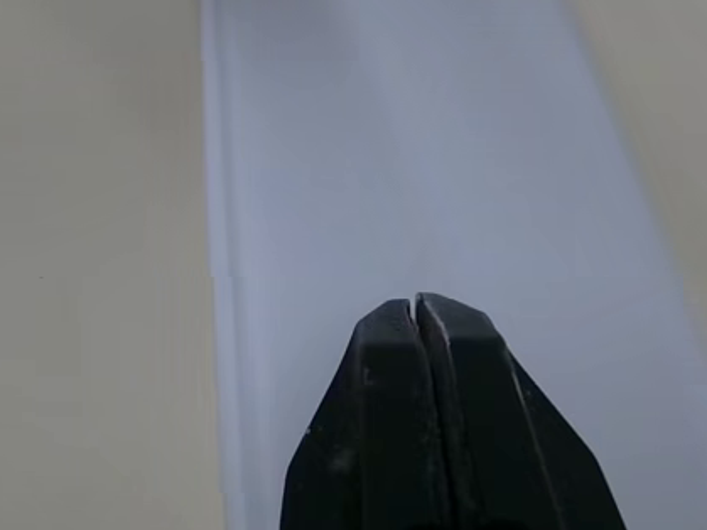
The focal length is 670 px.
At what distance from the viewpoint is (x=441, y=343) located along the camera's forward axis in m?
0.076

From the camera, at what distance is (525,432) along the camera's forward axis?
0.214 ft

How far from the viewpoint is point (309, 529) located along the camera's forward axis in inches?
2.35

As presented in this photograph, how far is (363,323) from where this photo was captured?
84 mm

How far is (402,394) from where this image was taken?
7.0cm

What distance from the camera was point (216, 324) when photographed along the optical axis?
111 mm

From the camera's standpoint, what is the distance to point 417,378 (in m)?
0.072

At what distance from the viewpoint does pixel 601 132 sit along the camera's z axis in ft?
0.488

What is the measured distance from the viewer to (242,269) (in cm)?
11.7
